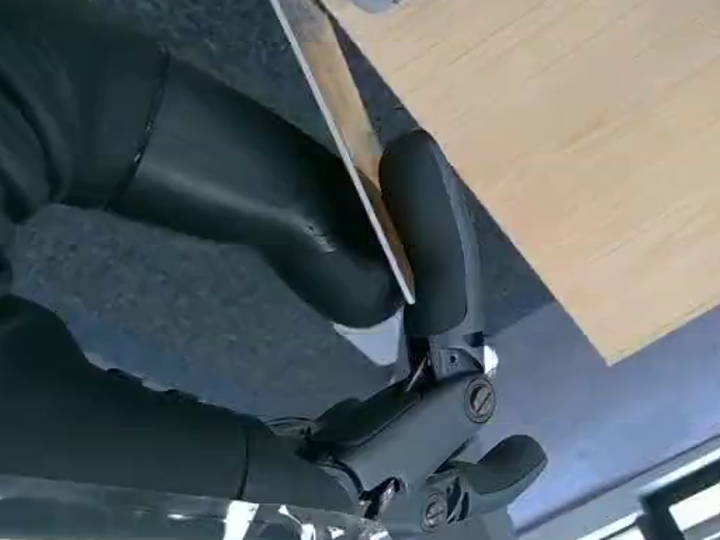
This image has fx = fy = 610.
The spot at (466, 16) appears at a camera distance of 12.2 inches.
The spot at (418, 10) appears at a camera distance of 12.0 inches.
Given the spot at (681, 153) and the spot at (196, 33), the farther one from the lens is the spot at (196, 33).
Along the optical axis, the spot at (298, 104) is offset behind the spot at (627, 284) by 26.4 inches.
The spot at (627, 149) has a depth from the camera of 15.6 inches.
